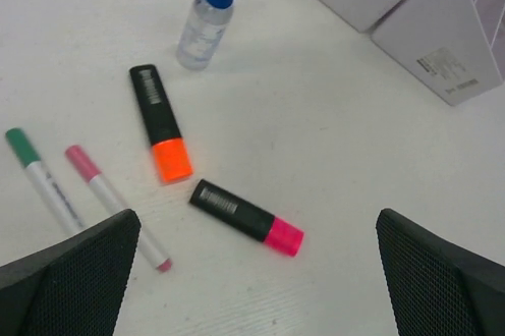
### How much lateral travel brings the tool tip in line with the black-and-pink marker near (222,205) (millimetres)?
Maybe 36 millimetres to the left.

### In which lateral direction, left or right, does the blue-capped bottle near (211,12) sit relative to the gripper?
Looks like left.

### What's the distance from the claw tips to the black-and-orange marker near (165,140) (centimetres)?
Looks like 20.7 centimetres.

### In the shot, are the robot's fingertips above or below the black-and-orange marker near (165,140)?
The robot's fingertips appear below the black-and-orange marker near (165,140) in the shot.

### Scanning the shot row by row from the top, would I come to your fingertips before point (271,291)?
Yes.

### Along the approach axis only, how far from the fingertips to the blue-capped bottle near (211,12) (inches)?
About 8.1 inches along the axis.

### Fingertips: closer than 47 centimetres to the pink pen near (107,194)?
Yes.

